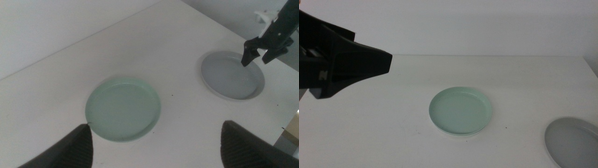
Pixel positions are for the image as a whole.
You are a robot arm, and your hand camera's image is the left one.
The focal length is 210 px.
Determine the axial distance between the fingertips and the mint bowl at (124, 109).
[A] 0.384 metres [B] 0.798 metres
[A] 0.384 metres
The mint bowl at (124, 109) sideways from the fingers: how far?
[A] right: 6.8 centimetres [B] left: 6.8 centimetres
[B] left: 6.8 centimetres
